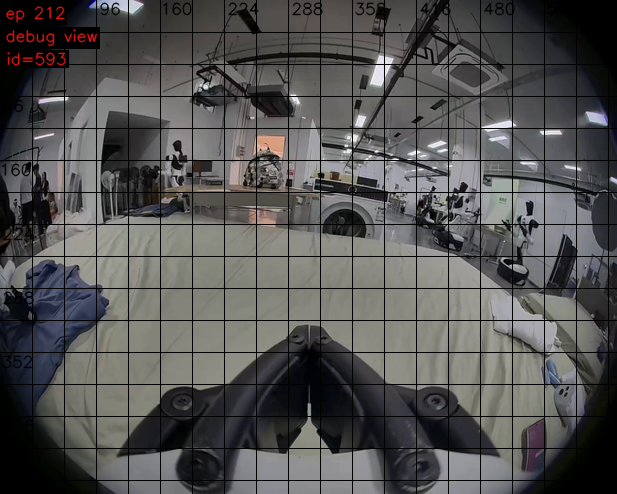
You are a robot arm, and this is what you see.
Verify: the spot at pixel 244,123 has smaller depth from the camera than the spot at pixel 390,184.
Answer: yep
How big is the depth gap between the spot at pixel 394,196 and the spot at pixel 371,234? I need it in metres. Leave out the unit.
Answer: 5.45
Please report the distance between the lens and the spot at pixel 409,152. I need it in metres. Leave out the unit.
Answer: 6.74
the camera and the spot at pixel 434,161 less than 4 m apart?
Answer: nope
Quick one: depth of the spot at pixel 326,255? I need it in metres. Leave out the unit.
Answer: 0.62
